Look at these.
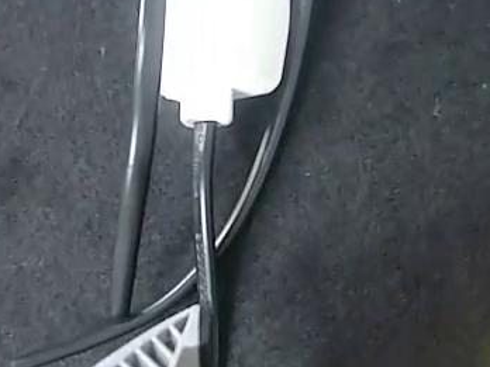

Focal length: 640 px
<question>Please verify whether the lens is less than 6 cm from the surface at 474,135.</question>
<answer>Nope</answer>
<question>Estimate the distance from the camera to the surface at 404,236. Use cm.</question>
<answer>13.7 cm</answer>
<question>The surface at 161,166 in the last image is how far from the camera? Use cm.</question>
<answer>16.0 cm</answer>
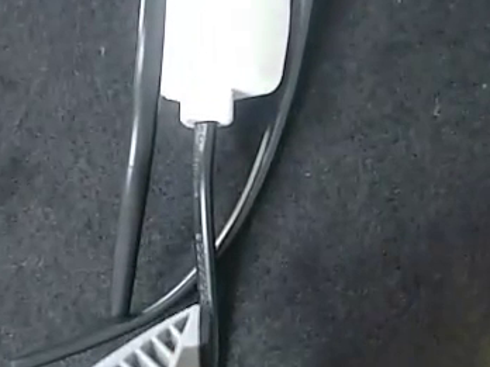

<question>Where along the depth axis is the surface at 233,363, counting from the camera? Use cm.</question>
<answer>14.5 cm</answer>
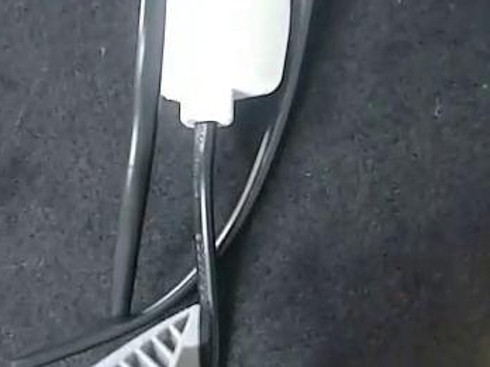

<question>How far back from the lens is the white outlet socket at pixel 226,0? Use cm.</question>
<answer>13.8 cm</answer>
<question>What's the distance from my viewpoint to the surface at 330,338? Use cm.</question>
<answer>13.9 cm</answer>
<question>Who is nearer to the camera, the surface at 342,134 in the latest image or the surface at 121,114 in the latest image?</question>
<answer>The surface at 342,134 in the latest image</answer>
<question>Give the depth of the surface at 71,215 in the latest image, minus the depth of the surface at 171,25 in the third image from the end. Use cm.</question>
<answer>2.7 cm</answer>
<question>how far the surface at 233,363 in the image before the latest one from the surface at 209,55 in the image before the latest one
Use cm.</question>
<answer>6.9 cm</answer>
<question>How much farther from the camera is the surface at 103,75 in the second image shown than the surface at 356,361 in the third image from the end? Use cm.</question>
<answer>3.5 cm</answer>
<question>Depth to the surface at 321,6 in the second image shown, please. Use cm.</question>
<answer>15.1 cm</answer>
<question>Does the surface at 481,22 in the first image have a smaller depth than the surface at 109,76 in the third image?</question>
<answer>Yep</answer>
